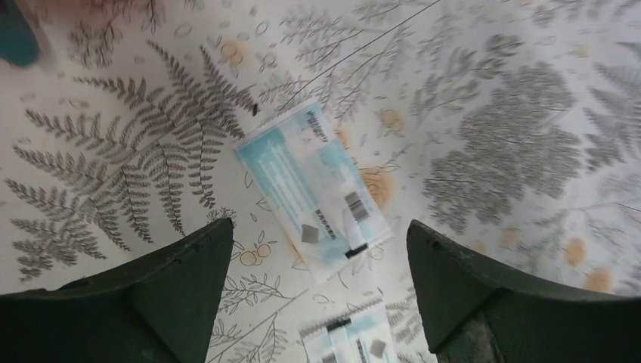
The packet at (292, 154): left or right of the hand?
Left.

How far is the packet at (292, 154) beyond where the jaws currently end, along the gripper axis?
Approx. 6.1 centimetres.

